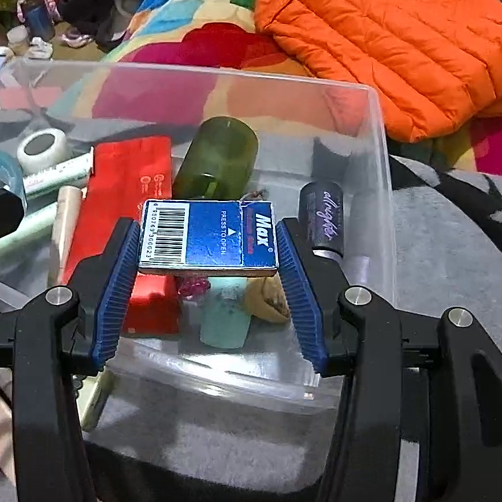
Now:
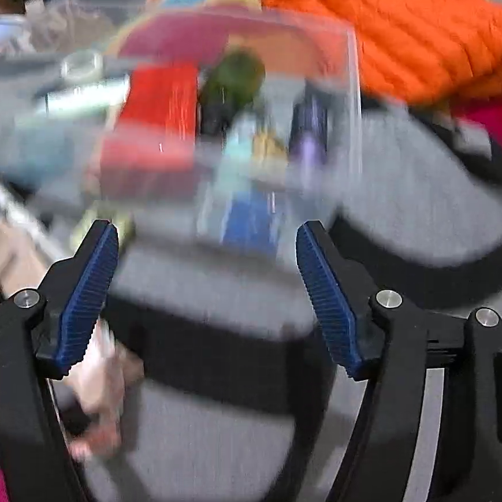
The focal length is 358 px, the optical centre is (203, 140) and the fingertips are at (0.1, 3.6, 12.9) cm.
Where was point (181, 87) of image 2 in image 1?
[156, 171]
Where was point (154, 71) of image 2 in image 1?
[121, 147]
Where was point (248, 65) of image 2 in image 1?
[235, 136]
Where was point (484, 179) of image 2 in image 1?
out of view
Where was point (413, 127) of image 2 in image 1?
[446, 203]
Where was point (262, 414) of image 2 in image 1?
out of view
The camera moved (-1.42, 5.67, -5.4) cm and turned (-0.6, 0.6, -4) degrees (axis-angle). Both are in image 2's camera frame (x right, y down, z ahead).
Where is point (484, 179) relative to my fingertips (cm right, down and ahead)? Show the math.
In image 1: out of view, so can't triangulate
Estimated depth ≈ 20.2 cm
Right of the camera ≈ 20.7 cm
Down from the camera ≈ 2.9 cm
Offset = (right, down, depth) - fingertips = (20.7, 2.9, 20.2) - (0.1, 3.6, 12.9) = (20.6, -0.7, 7.3) cm
Is that point where the fingertips would close? no
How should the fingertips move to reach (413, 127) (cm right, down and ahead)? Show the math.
In image 1: (446, 203)
Lens distortion: too large to triangulate
Estimated depth ≈ 23.6 cm
Right of the camera ≈ 15.9 cm
Down from the camera ≈ -0.9 cm
Offset = (right, down, depth) - fingertips = (15.9, -0.9, 23.6) - (0.1, 3.6, 12.9) = (15.8, -4.5, 10.7) cm
Is that point where the fingertips would close? no
